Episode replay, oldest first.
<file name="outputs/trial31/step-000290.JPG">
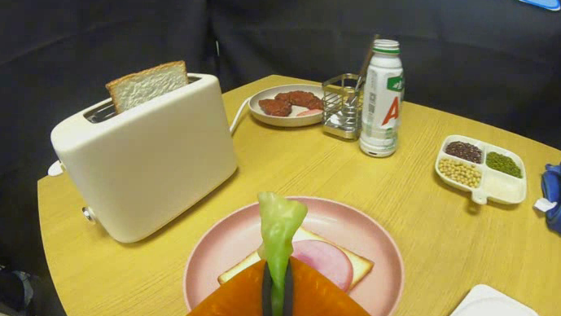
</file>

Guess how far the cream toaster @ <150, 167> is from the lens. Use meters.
I'd estimate 0.275 metres.
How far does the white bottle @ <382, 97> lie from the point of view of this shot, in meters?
It's 0.356 metres away.
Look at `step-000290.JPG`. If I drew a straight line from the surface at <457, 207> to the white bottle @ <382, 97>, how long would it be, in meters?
About 0.205 metres.
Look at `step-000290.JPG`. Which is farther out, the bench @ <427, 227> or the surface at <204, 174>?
The surface at <204, 174> is farther.
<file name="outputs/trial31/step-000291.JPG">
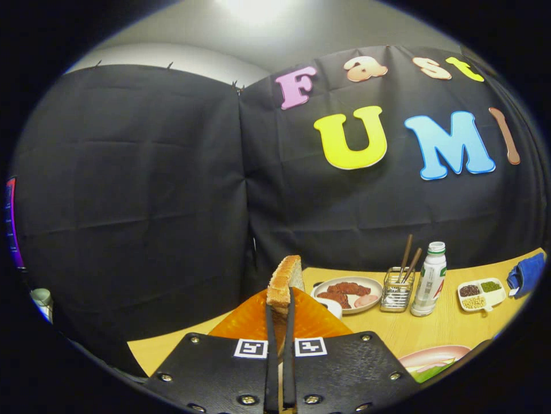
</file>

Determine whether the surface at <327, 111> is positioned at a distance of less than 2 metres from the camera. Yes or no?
yes
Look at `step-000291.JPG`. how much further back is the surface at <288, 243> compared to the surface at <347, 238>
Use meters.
It's 0.190 metres farther away.
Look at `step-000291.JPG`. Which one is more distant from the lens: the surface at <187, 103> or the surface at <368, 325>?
The surface at <187, 103> is further away.
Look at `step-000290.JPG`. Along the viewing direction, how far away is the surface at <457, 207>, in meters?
The surface at <457, 207> sits about 0.290 metres away.
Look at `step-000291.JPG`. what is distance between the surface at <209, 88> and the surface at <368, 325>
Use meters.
Estimated: 1.535 metres.
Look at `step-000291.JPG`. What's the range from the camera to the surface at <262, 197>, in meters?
1.031 metres or so.
